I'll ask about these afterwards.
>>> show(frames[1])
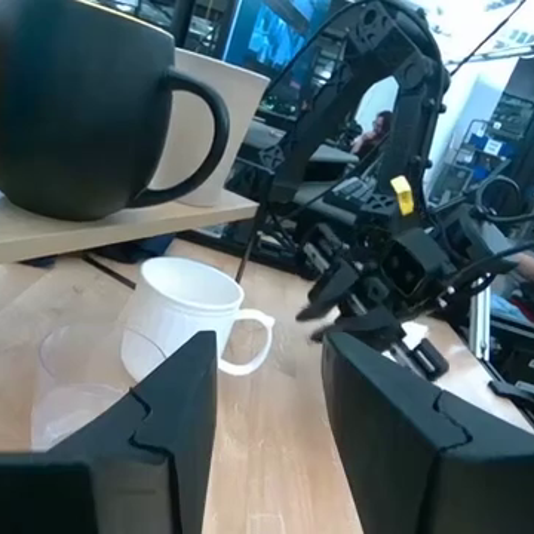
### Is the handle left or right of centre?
Left

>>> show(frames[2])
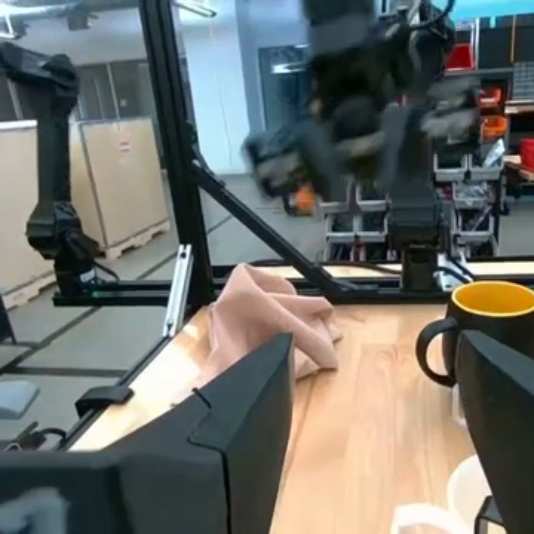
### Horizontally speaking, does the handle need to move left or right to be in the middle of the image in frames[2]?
Left

